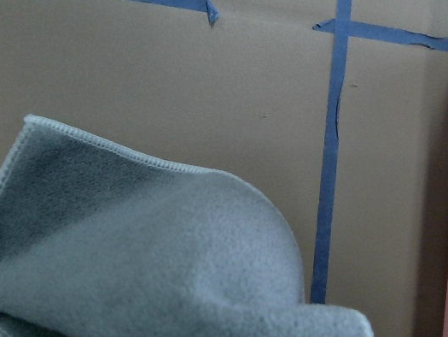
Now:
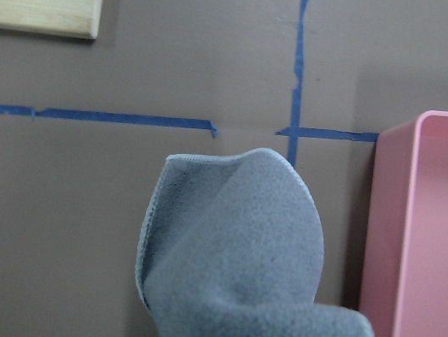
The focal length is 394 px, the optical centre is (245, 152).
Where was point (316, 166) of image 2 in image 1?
[375, 84]
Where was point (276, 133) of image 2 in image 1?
[313, 26]
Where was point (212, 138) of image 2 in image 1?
[209, 28]
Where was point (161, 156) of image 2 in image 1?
[119, 52]
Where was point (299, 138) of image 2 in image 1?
[349, 39]
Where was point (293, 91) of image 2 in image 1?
out of view
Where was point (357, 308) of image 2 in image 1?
[438, 317]
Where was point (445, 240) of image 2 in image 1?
out of view
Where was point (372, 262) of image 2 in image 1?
out of view
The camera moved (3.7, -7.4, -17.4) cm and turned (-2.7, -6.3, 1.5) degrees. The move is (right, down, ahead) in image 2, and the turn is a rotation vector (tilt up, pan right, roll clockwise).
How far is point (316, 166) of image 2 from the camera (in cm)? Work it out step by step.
Same point in image 1: (375, 84)
Lens distortion: small
Without the rotation = (375, 84) rotated by (2.7, 6.3, -1.5) degrees = (424, 57)
Shift in y = 57 - 166 = -109 px
Pixels from centre = 57 - 152 = -95 px
Depth = (focal length · move down - pixels from centre · move ahead) / shift = (394 · (-7.4) - (-95) · (-17.4)) / (-109) = (-2915.6 - 1653) / (-109) = -4568.6 / (-109) = 41.9 cm
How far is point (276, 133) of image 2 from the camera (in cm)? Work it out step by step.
Same point in image 1: (313, 26)
Lens distortion: small
Without the rotation = (313, 26) rotated by (2.7, 6.3, -1.5) degrees = (356, -1)
Shift in y = -1 - 133 = -134 px
Pixels from centre = -1 - 152 = -153 px
Depth = (focal length · move down - pixels from centre · move ahead) / shift = (394 · (-7.4) - (-153) · (-17.4)) / (-134) = (-2915.6 - 2662.2) / (-134) = -5577.8 / (-134) = 41.6 cm
